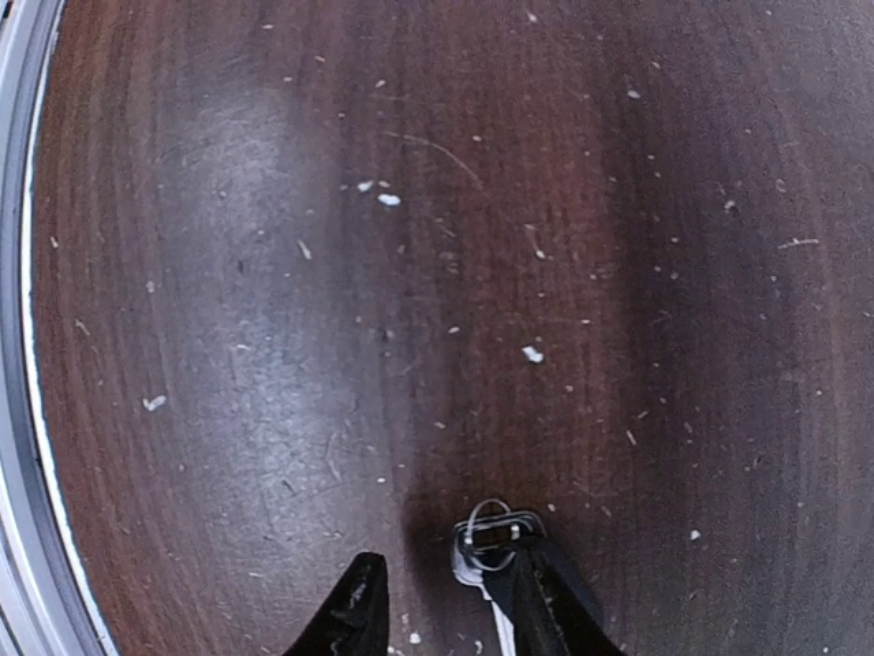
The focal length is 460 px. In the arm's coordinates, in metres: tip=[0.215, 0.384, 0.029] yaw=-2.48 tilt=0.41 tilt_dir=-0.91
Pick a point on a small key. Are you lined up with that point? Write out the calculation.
Small key: at (488, 536)
Spot straight below the gripper: (450, 539)
Gap right in the picture ≈ 0.009 m
Gap up in the picture ≈ 0.000 m
Picture right, in the arm's axes = (cos(yaw), sin(yaw)) = (cos(-2.48), sin(-2.48)) = (-0.789, -0.614)
Picture up, in the arm's axes = (-sin(yaw), cos(yaw)) = (0.614, -0.789)
Move = gap right × picture right + gap up × picture up = 0.009 × (-0.789, -0.614) + 0.000 × (0.614, -0.789) = (-0.007, -0.006) m
New position = tip + move = (0.215, 0.384) + (-0.007, -0.006) = (0.208, 0.378) m
Distance to move = √((-0.007)² + (-0.006)²) = 0.009 m
Lined up (within 0.02 m)? 0.009 < 0.02, so yes
